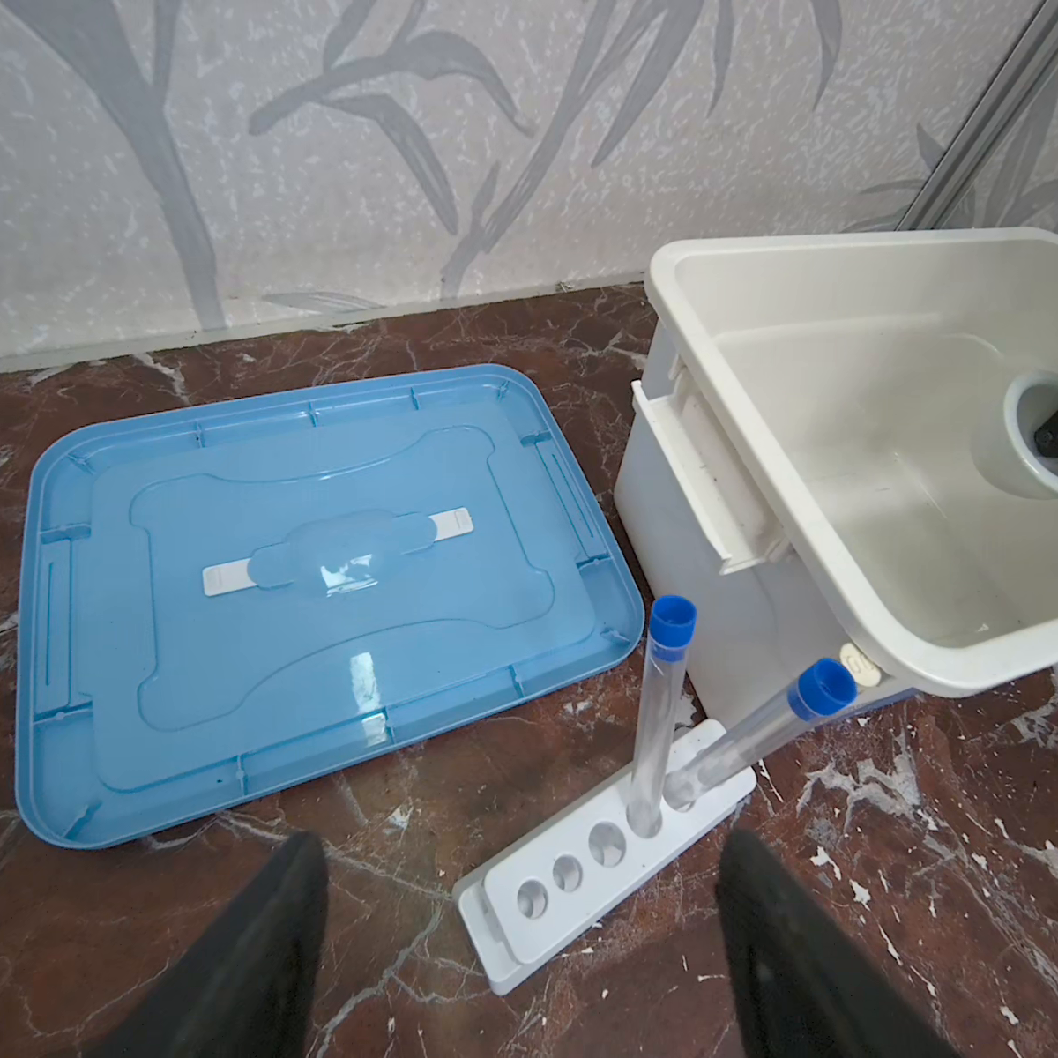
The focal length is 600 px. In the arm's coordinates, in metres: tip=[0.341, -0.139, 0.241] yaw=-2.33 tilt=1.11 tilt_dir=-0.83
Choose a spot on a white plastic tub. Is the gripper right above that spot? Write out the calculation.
White plastic tub: pixel (811, 509)
Spot straight below the gripper: (444, 959)
Offset right in the image ≈ 0.121 m
Offset up in the image ≈ 0.125 m
Image right, in the arm's axes = (cos(yaw), sin(yaw)) = (cos(-2.33), sin(-2.33)) = (-0.688, -0.725)
Image up, in the arm's axes = (-sin(yaw), cos(yaw)) = (0.725, -0.688)
Move = offset right × image right + offset up × image up = 0.121 × (-0.688, -0.725) + 0.125 × (0.725, -0.688) = (0.007, -0.174) m
Target = tip + move = (0.341, -0.139) + (0.007, -0.174) = (0.348, -0.313) m
Length of the move = √(0.007² + (-0.174)²) = 0.174 m
Lined up (within 0.02 m)? 0.174 ≥ 0.02, so no
